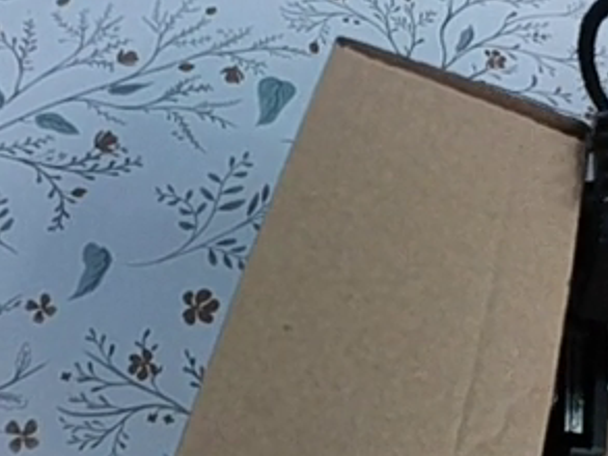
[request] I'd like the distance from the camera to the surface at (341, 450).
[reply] 11.1 centimetres
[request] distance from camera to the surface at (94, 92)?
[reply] 33.9 centimetres
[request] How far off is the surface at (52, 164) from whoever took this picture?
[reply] 31.6 centimetres
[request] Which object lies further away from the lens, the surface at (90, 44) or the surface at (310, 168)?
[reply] the surface at (90, 44)
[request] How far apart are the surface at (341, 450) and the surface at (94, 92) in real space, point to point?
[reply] 27.4 centimetres
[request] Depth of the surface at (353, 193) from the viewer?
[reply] 13.6 centimetres
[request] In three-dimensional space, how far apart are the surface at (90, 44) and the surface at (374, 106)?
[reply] 25.0 centimetres
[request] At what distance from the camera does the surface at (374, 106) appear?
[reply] 14.8 centimetres
